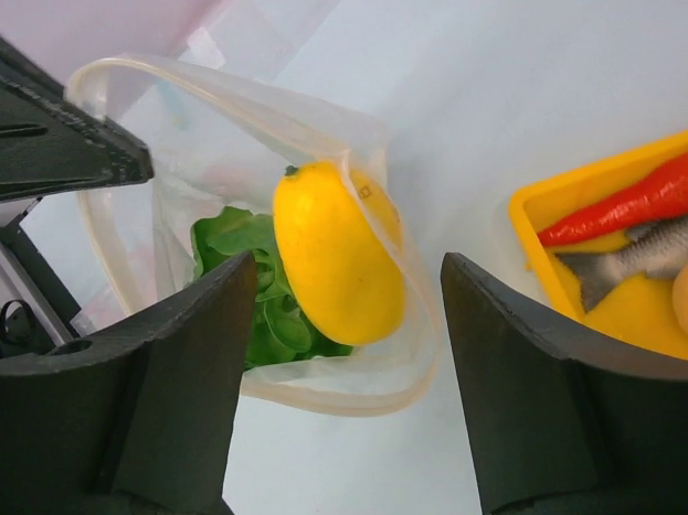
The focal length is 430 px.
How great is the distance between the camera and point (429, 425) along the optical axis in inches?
14.43

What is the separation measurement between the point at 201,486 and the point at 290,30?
663 mm

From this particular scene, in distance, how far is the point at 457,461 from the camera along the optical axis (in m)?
0.348

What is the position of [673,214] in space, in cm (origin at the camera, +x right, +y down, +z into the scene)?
(22.7, -2.9, 28.9)

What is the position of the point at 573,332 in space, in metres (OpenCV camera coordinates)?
(0.044, 0.014, 0.082)

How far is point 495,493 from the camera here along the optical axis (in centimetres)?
10.1

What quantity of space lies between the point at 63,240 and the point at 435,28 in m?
0.571

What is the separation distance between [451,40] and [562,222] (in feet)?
1.037

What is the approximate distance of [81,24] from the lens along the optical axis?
0.560 meters

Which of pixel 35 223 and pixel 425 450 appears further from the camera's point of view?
pixel 35 223

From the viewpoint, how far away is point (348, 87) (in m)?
0.546

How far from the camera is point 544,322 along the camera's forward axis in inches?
3.45

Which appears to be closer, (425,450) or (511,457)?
(511,457)

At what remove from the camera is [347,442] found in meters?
0.379

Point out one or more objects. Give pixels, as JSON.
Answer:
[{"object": "yellow fruit", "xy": [337, 253]}, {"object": "zip-top bag", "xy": [224, 136]}]

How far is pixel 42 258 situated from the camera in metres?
0.578

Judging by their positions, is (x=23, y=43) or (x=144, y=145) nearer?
(x=144, y=145)

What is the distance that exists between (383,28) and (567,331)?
58.2 cm
